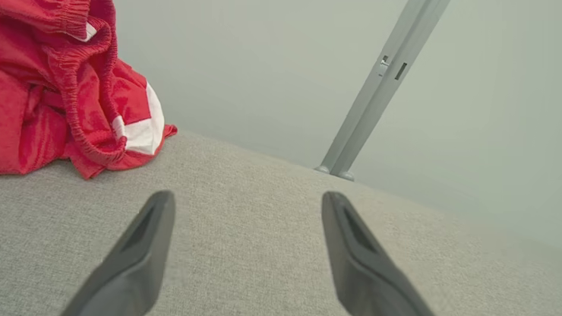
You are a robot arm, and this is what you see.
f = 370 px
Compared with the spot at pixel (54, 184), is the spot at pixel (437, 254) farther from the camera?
yes

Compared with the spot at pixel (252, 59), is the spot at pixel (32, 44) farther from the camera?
no

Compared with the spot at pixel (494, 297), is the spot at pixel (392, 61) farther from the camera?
yes

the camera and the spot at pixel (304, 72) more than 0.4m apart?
yes

